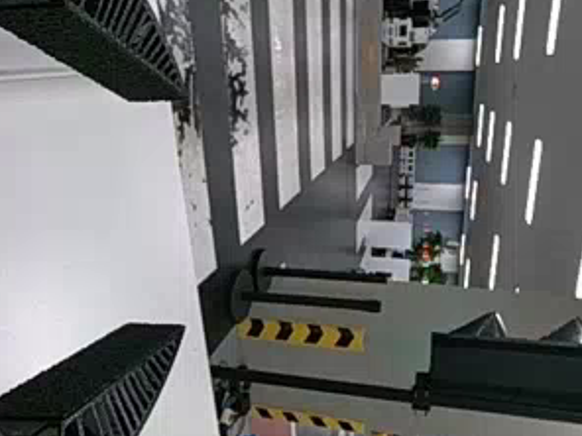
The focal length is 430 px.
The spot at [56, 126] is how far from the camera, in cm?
45.0 cm
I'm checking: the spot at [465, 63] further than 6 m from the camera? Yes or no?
yes
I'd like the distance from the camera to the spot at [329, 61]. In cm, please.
462.3 cm
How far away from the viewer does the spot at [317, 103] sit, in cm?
430.8 cm
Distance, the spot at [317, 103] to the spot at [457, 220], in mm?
11125 mm
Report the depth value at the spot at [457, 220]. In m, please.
13.968 m
